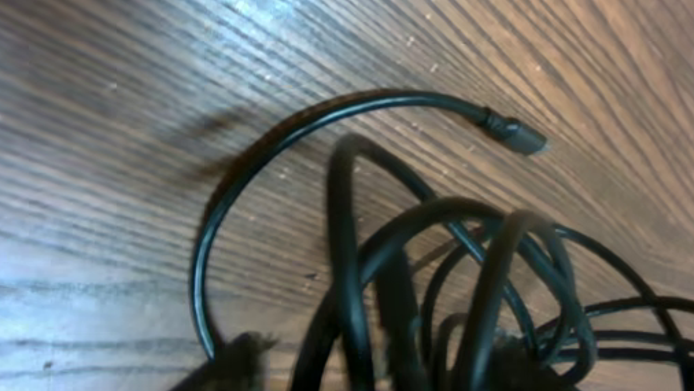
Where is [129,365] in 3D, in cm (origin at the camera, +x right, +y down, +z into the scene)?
(-6.6, 5.2, 14.0)

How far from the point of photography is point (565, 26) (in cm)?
16.7

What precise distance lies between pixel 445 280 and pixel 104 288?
120 mm

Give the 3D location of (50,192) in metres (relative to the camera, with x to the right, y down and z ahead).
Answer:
(-0.074, -0.001, 0.117)

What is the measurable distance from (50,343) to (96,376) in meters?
0.017

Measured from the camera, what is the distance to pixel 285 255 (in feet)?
0.491

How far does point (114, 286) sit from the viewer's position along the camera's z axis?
130 mm

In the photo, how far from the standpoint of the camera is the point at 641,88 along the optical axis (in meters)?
0.197

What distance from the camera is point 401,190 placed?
0.160 metres

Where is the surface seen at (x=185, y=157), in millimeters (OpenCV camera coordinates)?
(-44, -11, 127)

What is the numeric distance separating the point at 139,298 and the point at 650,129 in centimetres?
23.4

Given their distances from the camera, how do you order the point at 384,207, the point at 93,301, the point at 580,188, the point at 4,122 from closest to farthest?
1. the point at 4,122
2. the point at 93,301
3. the point at 384,207
4. the point at 580,188

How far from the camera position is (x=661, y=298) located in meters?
0.268

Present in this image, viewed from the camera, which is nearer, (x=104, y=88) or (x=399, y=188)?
(x=104, y=88)

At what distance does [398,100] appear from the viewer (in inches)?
5.74

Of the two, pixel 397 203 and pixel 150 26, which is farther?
pixel 397 203

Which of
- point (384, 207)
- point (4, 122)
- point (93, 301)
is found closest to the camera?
point (4, 122)

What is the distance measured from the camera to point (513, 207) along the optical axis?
187mm

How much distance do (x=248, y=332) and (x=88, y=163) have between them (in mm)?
73

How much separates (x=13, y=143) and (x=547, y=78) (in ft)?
0.568

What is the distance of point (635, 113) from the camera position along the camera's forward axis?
0.201 meters

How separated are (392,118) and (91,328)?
0.110 m

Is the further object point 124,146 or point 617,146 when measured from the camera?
point 617,146
